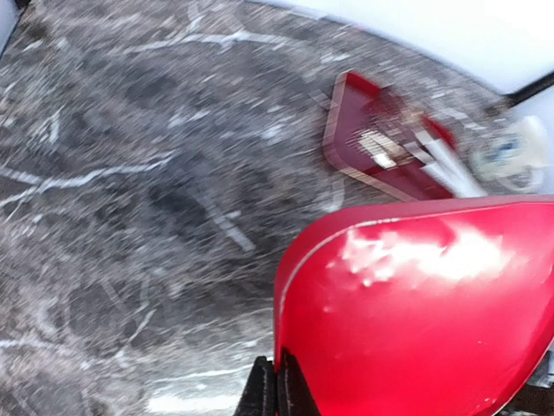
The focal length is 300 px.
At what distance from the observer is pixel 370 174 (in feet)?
1.25

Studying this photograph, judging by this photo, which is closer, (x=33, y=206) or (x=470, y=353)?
(x=470, y=353)

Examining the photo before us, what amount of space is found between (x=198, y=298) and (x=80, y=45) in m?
0.36

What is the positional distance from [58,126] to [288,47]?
0.33m

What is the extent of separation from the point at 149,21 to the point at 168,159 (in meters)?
0.22

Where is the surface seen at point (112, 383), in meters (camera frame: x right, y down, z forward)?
(-0.161, 0.179, 0.240)

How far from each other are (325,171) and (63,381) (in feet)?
1.28

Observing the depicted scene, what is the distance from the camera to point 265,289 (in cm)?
31.0

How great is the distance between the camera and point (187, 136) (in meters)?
0.32

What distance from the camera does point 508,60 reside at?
1.606 feet

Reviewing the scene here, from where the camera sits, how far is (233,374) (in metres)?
0.28

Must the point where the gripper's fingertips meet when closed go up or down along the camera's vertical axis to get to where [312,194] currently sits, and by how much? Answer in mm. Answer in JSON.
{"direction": "up", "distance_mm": 71}

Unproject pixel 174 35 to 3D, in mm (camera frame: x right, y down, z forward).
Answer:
(-129, -235, 343)

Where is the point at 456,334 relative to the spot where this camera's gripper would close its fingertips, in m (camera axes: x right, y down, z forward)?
(0.092, 0.009, 0.028)

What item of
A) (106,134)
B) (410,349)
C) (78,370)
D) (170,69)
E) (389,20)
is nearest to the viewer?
(410,349)

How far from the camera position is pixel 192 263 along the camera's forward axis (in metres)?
0.29

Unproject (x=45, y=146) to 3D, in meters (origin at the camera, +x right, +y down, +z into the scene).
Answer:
(-0.256, -0.071, 0.267)

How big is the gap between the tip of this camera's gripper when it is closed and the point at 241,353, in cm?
22.0

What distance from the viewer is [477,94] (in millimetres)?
541

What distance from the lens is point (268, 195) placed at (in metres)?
0.33

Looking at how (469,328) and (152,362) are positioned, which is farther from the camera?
(152,362)

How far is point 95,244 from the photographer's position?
26.7 centimetres

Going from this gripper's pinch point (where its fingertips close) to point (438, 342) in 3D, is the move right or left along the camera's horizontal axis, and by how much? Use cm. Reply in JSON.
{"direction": "right", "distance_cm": 8.0}

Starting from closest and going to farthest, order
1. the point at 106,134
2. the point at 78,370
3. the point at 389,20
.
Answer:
the point at 78,370, the point at 106,134, the point at 389,20

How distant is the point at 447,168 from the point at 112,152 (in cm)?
45.2

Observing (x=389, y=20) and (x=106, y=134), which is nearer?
(x=106, y=134)

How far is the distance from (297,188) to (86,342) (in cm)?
29.1
